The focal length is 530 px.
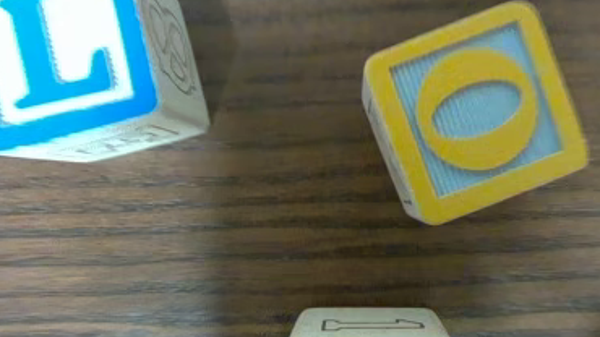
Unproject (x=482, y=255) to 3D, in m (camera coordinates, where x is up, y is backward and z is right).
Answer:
(-0.019, -0.111, 0.040)

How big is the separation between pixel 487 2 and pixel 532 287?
0.063m

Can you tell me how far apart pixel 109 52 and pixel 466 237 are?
0.078 metres

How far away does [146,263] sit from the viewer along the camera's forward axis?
0.119 meters

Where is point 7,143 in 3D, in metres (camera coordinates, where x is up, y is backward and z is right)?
(0.004, -0.091, -0.046)

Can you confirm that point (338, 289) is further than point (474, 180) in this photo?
Yes

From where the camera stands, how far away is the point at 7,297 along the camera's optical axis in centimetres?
12.2

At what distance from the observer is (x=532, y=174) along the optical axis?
0.082 metres

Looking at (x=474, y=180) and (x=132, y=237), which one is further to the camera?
(x=132, y=237)

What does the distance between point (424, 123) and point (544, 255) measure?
0.164ft

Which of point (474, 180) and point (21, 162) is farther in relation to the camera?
point (21, 162)

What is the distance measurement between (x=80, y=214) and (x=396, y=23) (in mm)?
81

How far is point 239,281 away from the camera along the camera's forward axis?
0.383ft

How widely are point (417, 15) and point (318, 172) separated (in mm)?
40

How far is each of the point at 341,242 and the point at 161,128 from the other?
1.72 inches

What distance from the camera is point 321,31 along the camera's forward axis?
0.384ft

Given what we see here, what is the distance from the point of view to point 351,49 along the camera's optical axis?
0.116 metres

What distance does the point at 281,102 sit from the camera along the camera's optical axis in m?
0.117

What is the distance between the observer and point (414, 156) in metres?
0.084

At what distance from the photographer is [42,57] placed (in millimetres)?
91

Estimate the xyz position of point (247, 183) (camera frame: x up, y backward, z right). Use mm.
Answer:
(-4, -117, -11)
